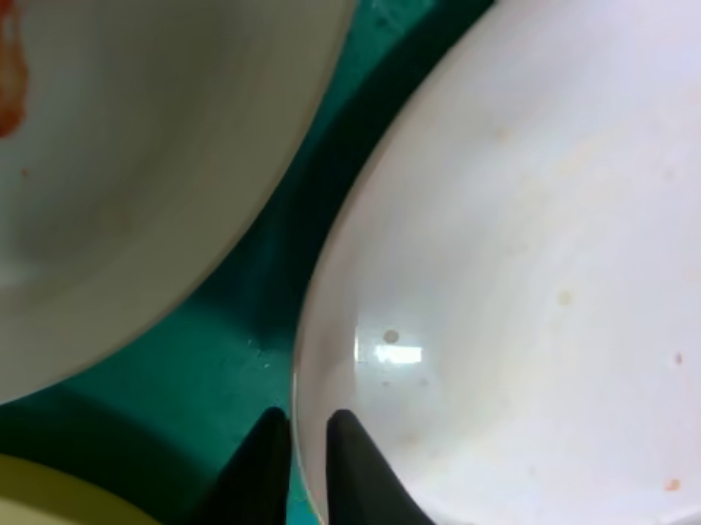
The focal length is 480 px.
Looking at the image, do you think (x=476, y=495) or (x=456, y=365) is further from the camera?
(x=476, y=495)

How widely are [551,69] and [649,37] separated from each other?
18 millimetres

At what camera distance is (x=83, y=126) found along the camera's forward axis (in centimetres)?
7.8

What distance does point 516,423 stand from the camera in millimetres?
127

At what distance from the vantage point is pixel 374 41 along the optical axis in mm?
84

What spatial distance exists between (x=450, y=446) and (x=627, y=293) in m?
0.06

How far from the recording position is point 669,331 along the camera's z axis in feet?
0.41

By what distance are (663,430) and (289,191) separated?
124 mm

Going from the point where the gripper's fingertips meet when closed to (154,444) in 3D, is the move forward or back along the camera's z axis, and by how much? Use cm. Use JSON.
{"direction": "forward", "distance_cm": 2.1}

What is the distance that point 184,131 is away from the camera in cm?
8.0

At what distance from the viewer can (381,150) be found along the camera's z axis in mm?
91

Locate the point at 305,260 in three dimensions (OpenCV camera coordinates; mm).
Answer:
(-10, 0, 101)

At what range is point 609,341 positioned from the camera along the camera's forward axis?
0.12 m

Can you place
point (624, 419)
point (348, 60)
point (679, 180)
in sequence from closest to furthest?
1. point (348, 60)
2. point (679, 180)
3. point (624, 419)

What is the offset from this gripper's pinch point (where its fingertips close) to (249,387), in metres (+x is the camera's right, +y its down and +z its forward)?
(-0.015, -0.004, 0.018)

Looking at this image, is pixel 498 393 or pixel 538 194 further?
pixel 498 393

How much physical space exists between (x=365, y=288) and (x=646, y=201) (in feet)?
0.21

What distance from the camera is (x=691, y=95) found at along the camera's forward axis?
0.321 feet

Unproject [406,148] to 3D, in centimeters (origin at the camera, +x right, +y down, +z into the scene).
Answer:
(1.0, -2.2, 9.2)

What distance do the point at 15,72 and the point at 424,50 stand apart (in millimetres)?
70

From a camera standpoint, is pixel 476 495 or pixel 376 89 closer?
pixel 376 89

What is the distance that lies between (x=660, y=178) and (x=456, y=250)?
4.5 cm

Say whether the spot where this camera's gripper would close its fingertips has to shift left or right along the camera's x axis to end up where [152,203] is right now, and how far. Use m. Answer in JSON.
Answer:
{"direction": "left", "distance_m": 0.027}

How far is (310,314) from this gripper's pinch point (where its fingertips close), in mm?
24

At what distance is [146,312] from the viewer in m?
0.08

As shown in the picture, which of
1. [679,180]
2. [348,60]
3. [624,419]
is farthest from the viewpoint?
[624,419]

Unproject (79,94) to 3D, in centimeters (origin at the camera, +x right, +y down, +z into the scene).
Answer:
(-4.6, -2.9, 7.6)
